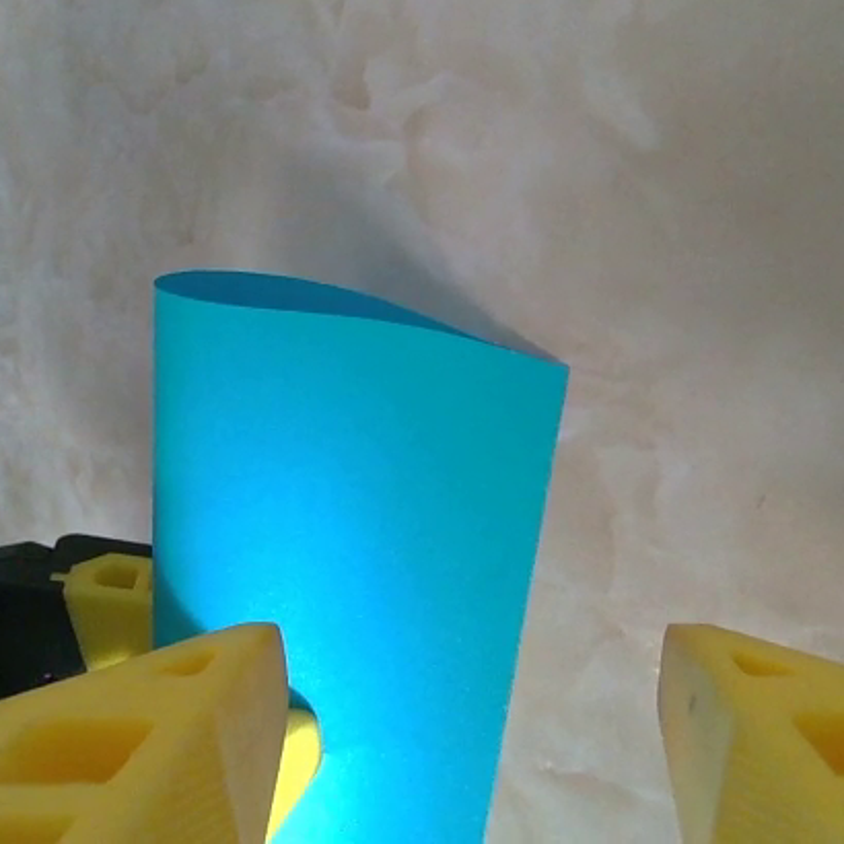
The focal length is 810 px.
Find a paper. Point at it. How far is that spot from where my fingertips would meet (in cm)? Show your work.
Where the fingertips would meet: at (475, 664), depth ≈ 9.3 cm
Paper: at (353, 451), depth ≈ 15.4 cm
Forward = object depth - fingertip depth = 15.4 - 9.3 = 6.1 cm
Right of the fingertips ≈ -2.3 cm
Down from the fingertips ≈ -1.8 cm
Straight-line distance = √(forward² + right² + down²) = √(6.1² + (-2.3)² + (-1.8)²) = 6.8 cm
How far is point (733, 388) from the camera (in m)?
0.12
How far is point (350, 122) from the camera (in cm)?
17.3
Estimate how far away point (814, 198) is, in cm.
10.6
